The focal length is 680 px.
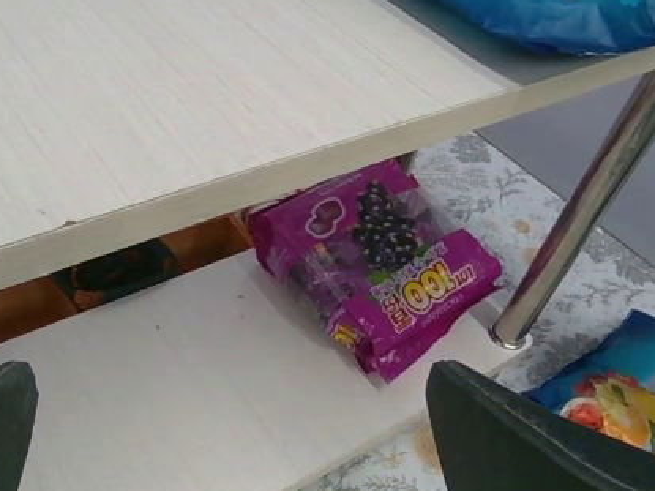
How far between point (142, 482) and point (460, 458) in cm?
33.6

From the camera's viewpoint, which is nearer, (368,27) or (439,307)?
(368,27)

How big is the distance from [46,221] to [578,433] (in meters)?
0.14

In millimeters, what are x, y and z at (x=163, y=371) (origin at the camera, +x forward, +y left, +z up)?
(480, 120, -92)

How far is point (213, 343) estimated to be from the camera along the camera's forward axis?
50.7cm

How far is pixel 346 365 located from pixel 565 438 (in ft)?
1.39

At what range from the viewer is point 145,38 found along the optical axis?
254mm

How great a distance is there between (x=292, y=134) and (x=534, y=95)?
116mm

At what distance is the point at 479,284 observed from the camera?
1.743 ft

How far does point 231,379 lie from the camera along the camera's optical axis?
1.594ft

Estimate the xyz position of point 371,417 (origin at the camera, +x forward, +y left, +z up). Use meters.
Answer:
(0.489, -0.030, -0.124)

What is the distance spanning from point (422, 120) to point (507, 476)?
164mm

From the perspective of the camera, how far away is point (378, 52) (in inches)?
10.91

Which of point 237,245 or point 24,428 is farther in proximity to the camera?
point 237,245

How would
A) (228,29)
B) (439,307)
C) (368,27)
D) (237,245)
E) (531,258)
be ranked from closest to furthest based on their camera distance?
(228,29) < (368,27) < (439,307) < (237,245) < (531,258)

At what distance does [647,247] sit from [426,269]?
45.5 centimetres

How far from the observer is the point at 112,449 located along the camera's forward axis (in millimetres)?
427

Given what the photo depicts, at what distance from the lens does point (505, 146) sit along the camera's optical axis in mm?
919

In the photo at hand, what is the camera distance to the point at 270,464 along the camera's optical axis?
44.3cm

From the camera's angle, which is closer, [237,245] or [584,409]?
[584,409]

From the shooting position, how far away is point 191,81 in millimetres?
238

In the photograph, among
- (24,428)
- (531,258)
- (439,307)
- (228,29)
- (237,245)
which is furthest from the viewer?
(531,258)

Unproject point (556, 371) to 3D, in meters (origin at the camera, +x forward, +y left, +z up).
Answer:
(0.609, -0.196, -0.110)
